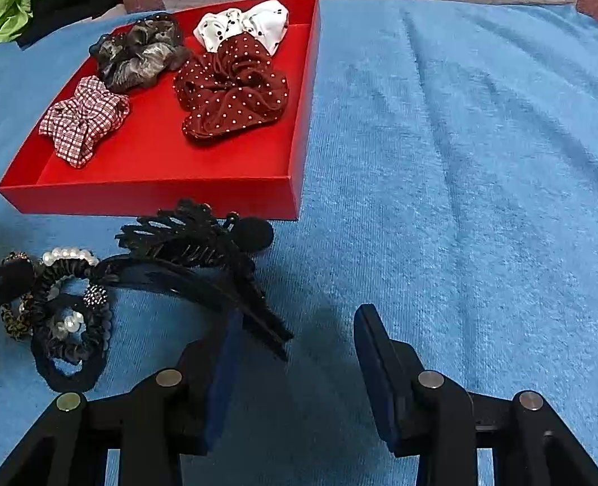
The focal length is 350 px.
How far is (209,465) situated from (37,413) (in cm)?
11.1

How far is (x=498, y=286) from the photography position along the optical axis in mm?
153

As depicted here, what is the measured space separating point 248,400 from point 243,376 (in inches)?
0.46

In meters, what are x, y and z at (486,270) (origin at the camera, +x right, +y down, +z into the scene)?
(0.096, 0.015, 0.158)

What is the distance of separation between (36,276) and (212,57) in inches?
7.83

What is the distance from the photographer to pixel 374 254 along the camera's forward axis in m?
0.172

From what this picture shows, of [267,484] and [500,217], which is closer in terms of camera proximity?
[267,484]

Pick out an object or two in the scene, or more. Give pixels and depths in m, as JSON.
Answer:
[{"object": "towel", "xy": [499, 172], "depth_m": 0.185}, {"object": "red tray", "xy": [146, 189], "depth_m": 0.173}]

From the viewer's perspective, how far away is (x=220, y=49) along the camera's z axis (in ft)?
0.738

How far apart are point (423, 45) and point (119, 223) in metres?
0.287

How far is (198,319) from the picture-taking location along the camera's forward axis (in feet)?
0.542

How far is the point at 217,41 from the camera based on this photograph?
0.248m

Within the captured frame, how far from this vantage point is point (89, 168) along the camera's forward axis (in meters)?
0.228

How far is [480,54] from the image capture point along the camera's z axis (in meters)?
0.247

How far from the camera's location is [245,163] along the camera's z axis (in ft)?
0.685

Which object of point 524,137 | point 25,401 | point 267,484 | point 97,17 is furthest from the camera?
point 97,17

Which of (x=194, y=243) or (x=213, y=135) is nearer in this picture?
(x=194, y=243)

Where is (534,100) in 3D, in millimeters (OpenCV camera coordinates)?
(187, -110, 209)
